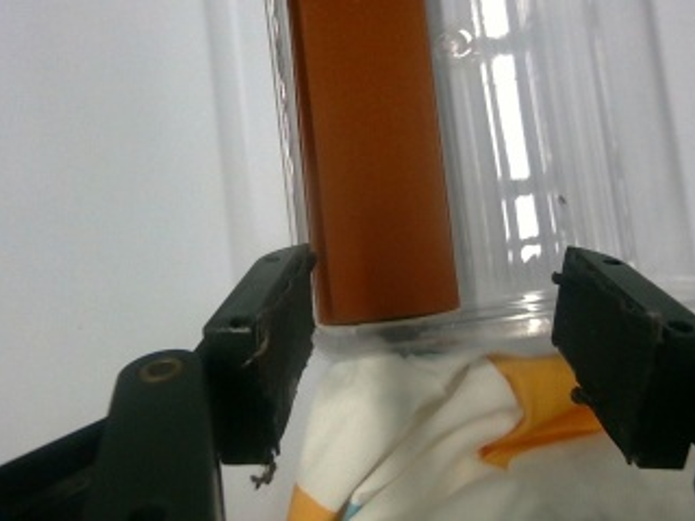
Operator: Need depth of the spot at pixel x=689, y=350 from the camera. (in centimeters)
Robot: ~6.5 centimetres
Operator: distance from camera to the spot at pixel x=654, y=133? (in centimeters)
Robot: ~22.3 centimetres
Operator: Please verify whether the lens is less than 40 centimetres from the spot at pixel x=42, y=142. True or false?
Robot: true
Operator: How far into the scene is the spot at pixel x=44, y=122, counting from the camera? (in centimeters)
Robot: ~22.4 centimetres
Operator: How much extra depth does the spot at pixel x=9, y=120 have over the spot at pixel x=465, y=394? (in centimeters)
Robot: ~5.9 centimetres
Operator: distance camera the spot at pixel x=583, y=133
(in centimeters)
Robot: ~22.3 centimetres
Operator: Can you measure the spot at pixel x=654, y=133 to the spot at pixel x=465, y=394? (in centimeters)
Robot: ~16.8 centimetres
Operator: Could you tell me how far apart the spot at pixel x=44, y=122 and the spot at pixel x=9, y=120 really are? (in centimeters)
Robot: ~1.5 centimetres
